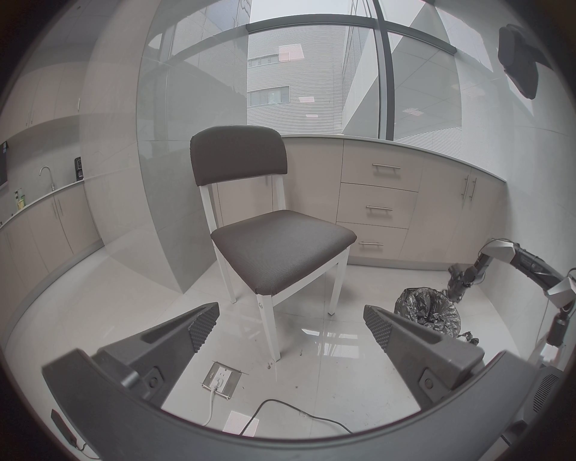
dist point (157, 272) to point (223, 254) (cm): 70.4
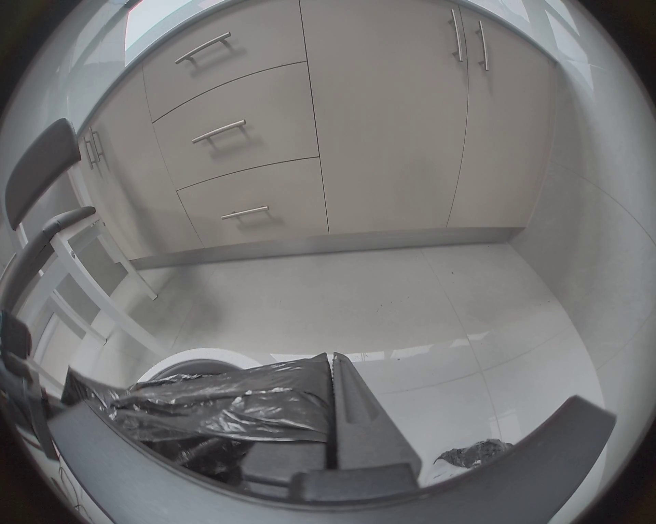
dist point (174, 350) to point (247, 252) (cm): 42.1
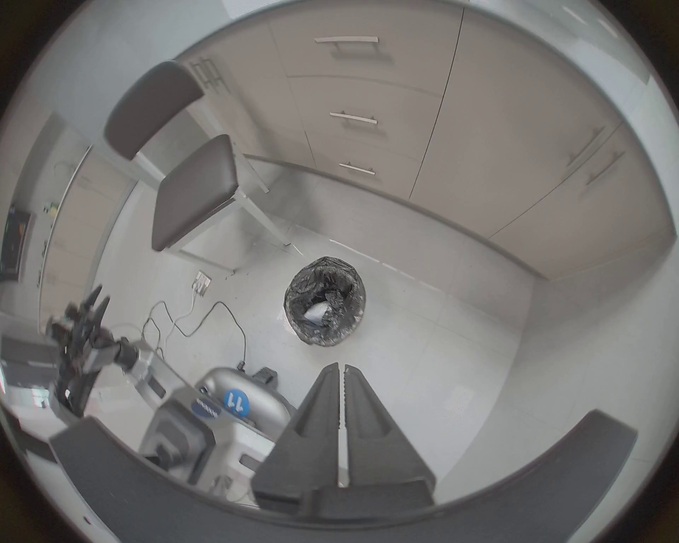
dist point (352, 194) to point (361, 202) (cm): 6.9
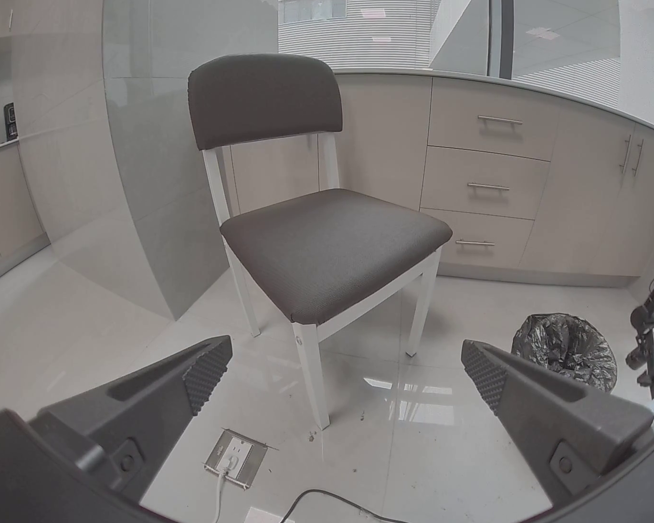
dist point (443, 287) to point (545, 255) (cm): 44.8
